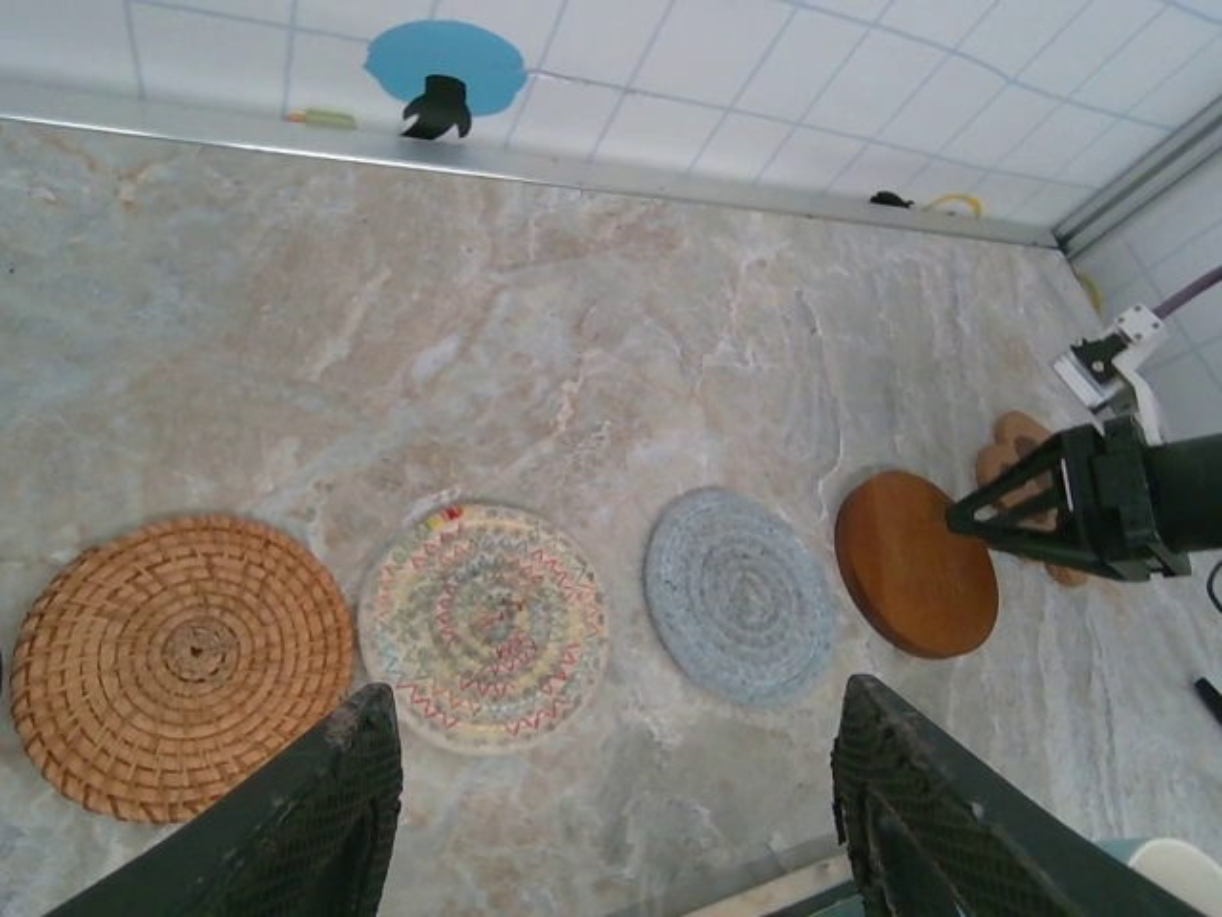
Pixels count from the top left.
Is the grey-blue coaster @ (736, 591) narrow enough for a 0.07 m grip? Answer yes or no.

No

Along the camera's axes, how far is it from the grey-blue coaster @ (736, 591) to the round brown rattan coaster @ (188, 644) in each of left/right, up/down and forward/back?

0.213 m left, 0.002 m down and 0.103 m back

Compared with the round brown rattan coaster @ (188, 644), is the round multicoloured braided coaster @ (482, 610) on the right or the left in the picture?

Right

